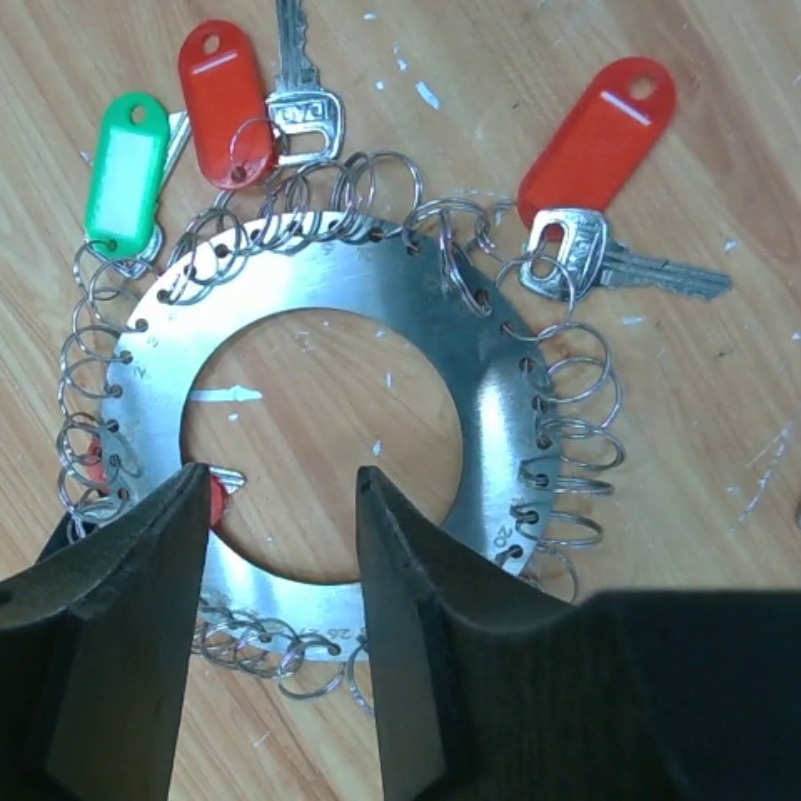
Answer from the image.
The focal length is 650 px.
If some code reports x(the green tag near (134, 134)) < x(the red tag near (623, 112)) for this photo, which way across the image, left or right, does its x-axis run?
right

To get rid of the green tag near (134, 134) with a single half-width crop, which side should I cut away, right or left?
left

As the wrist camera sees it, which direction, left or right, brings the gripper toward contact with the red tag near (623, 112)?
right

